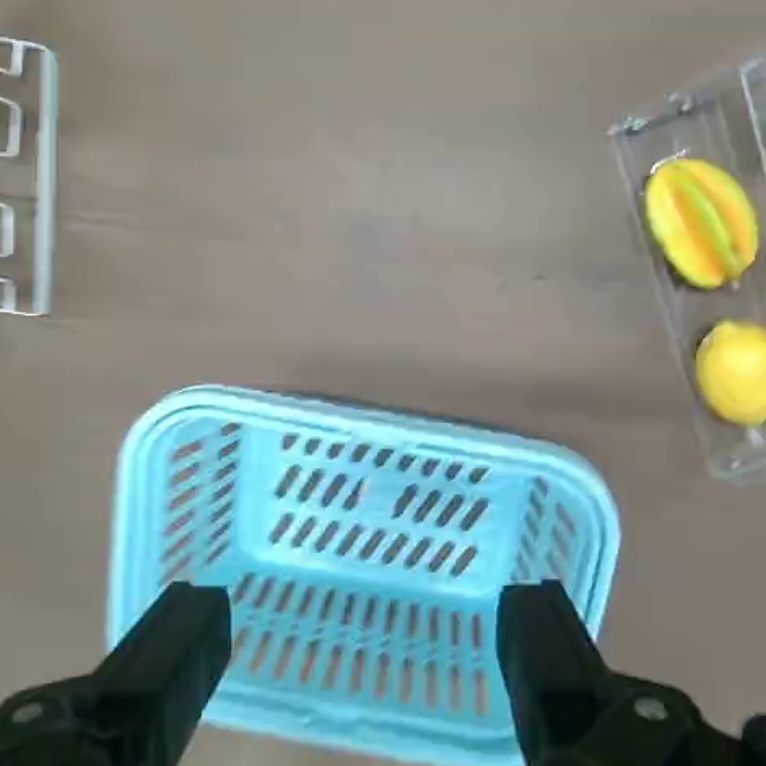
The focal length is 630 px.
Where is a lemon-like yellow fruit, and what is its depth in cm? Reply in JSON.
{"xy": [740, 365], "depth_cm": 48.2}
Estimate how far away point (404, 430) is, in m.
0.386
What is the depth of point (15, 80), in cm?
53.7
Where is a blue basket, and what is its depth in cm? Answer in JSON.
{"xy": [365, 535], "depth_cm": 59.1}
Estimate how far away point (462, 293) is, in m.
0.546
